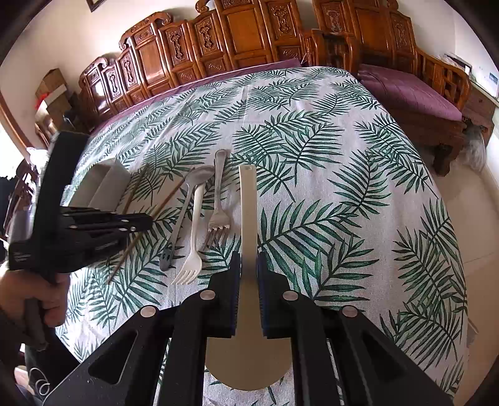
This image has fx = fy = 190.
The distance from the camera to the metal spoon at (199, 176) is 26.7 cm.
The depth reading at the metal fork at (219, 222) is 21.7 cm.
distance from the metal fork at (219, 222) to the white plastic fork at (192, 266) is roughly 5.9 cm
